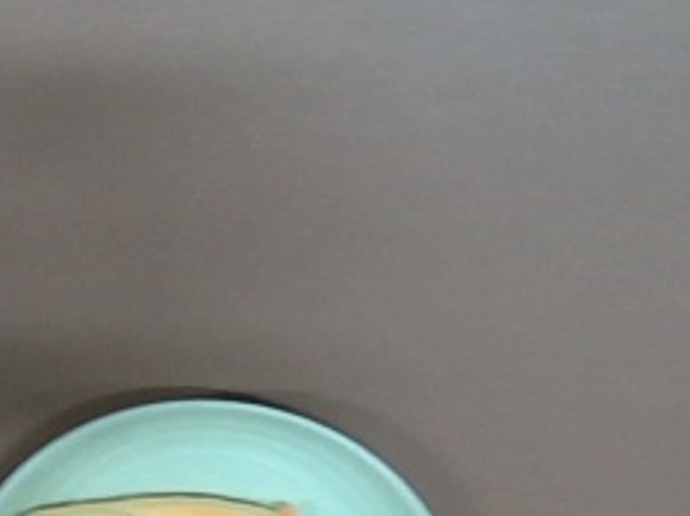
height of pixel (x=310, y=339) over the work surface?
0.0cm

